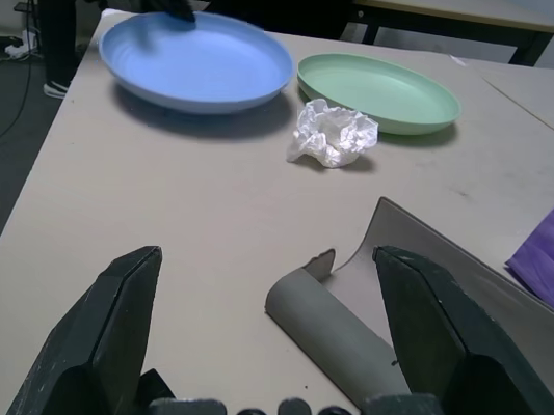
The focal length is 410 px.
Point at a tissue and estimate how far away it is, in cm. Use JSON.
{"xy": [333, 135], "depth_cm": 36.6}
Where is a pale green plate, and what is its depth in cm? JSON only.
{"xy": [410, 104], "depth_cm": 49.6}
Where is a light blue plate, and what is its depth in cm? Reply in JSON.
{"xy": [217, 64], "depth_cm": 47.8}
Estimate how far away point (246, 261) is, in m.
0.26
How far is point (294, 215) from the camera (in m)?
0.30
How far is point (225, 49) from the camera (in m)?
0.50
